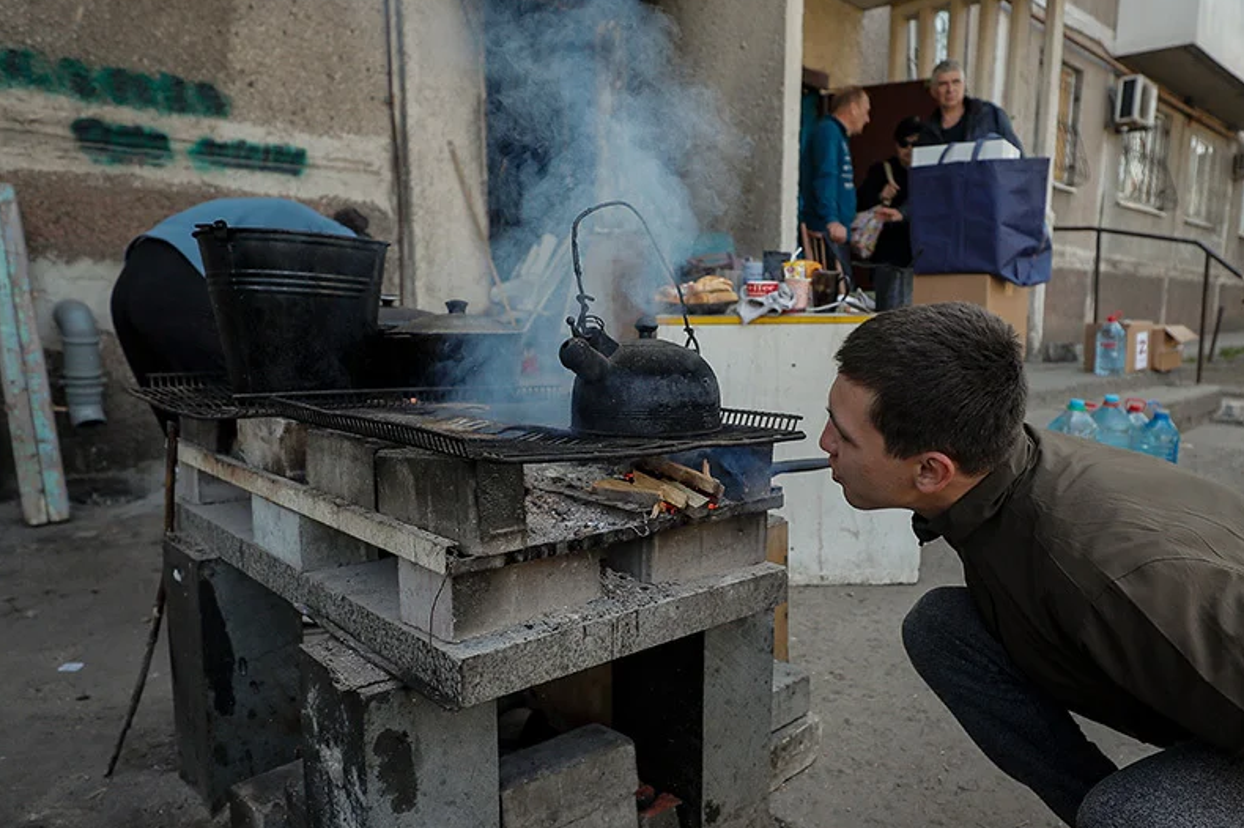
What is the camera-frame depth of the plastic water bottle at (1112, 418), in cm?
499.6
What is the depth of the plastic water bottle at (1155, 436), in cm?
491.4
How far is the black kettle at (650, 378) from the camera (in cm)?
178.4
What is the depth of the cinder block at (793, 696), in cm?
229.7
